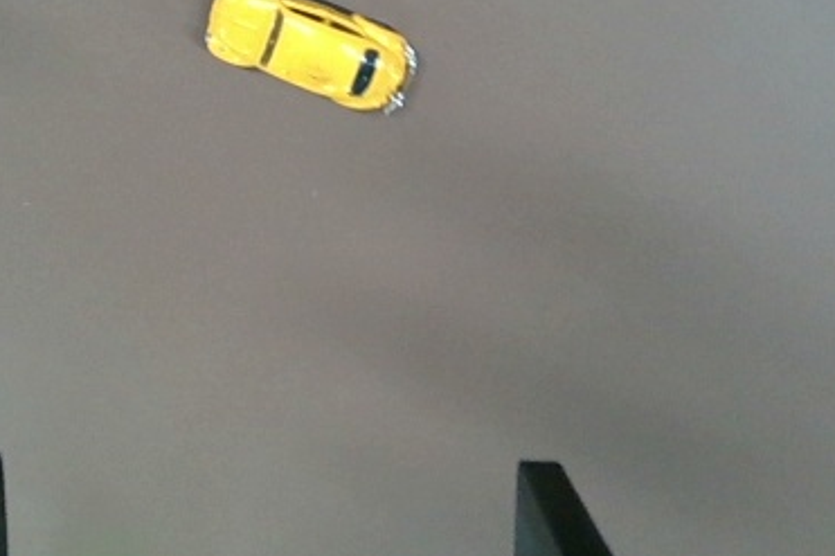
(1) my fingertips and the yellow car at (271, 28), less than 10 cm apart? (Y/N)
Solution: N
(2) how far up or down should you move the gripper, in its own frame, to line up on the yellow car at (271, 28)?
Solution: up 9.4 cm
